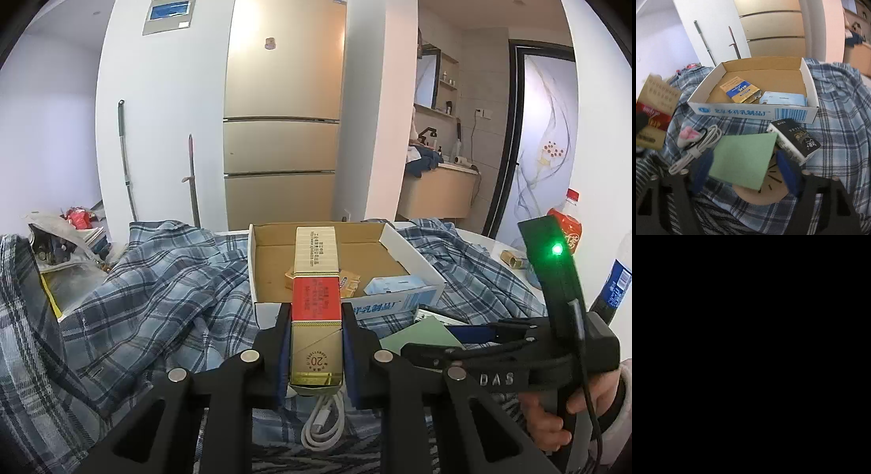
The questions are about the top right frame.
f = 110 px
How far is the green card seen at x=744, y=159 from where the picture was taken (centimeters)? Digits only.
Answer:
11.7
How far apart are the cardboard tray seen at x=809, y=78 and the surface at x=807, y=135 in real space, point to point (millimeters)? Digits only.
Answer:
126
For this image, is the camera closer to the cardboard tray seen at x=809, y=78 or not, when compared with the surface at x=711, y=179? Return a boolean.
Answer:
false
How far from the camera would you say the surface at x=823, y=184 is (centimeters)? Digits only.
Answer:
5.9
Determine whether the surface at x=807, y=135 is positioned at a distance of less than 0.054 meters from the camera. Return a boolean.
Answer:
false
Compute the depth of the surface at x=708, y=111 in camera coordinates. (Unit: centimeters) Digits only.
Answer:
20.7
